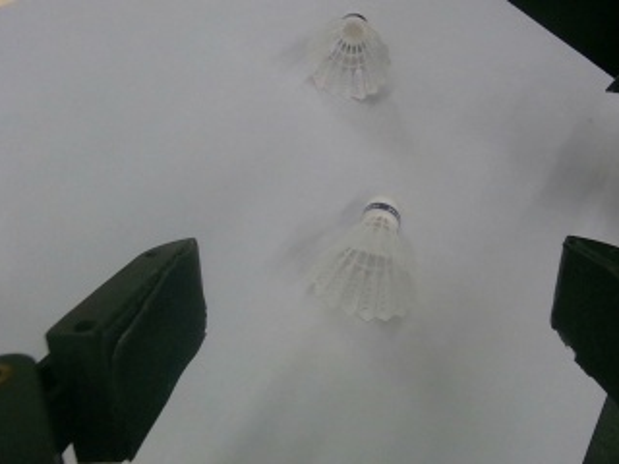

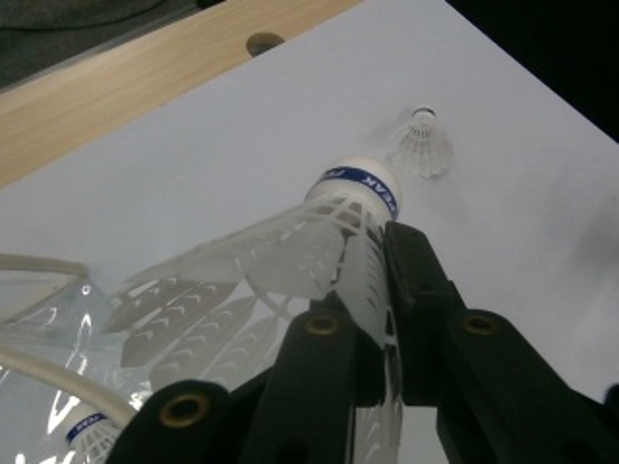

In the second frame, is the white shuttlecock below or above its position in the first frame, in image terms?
Below.
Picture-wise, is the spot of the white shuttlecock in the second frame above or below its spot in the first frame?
Below.
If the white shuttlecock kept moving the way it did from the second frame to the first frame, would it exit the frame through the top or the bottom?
The top.
